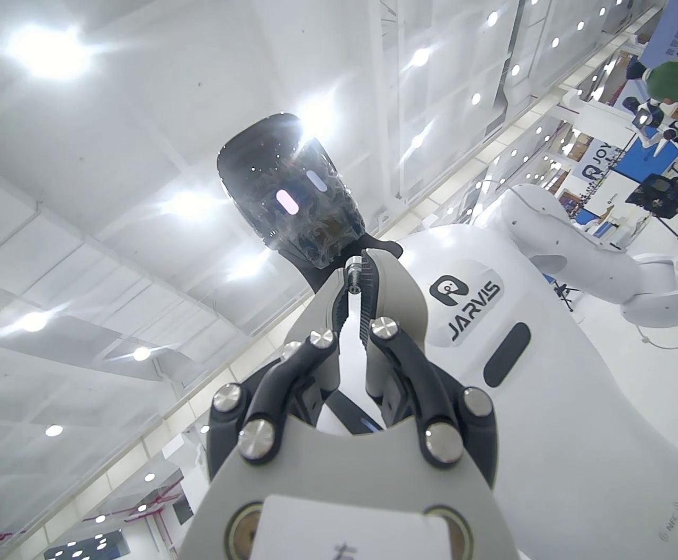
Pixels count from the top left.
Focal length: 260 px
Would you say point [377, 88] sits under 4.6 ft away from the camera?
Answer: No
Point [406, 123] — depth, in feet?
Answer: 12.8 ft
Depth order question: does point [589, 439] come after point [148, 316] going away from the camera?
Answer: No
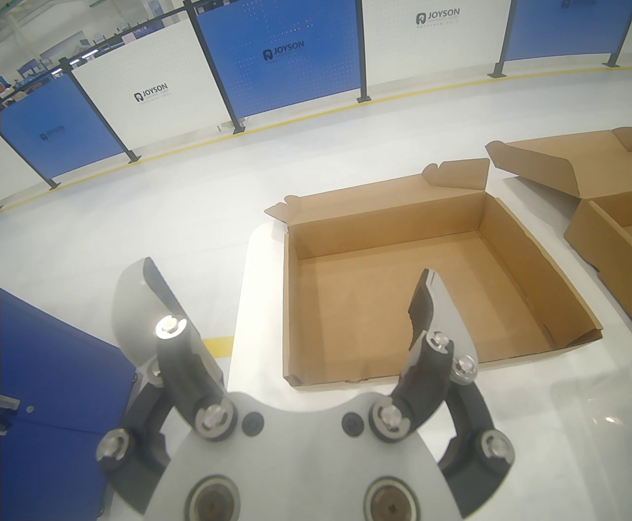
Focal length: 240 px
Would you say point [371, 162] sits under 10 ft away from the camera?
Answer: Yes
Point [384, 5] — depth, in feet?
Answer: 6.6 ft
Depth order question: does point [177, 126] come after point [296, 19] going away from the camera?
Answer: Yes
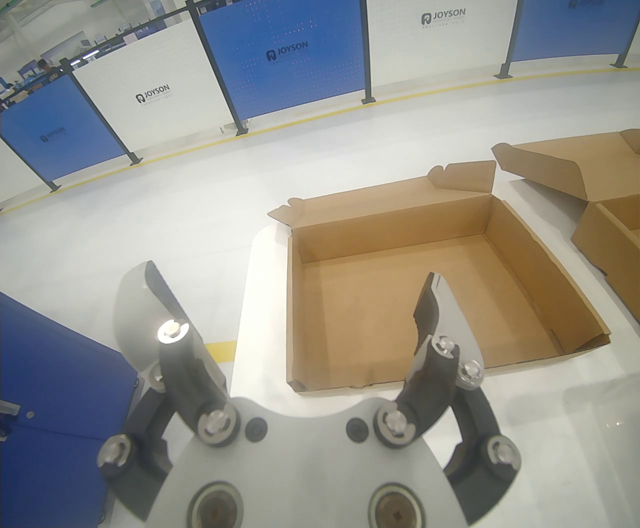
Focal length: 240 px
Would you say point [432, 100] sits under 6 ft away from the camera?
Answer: No
Point [256, 111] — depth, in feet?
Answer: 9.2 ft
Depth order question: does point [235, 111] come after point [239, 272] going away from the camera?
Answer: Yes
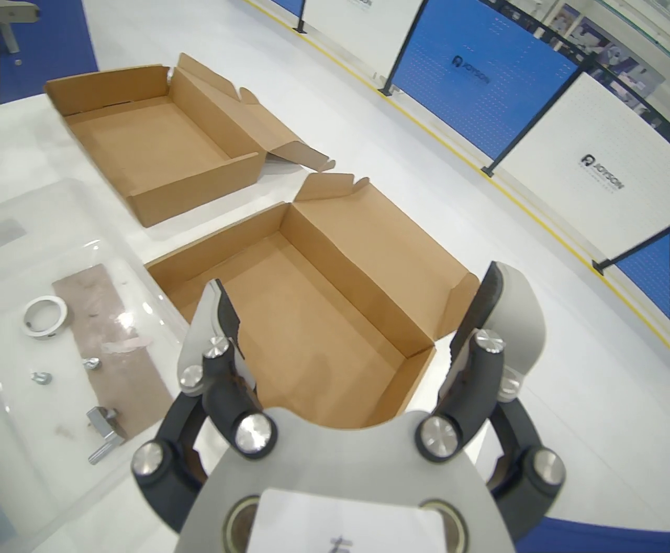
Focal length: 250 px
Would you say point [128, 486] sits under 0.54 ft away from the camera?
Answer: No
Point [324, 411] — depth, in feet?
Answer: 1.0 ft
Depth order question: does point [171, 54] come after point [261, 123] going away from the camera?
Answer: Yes
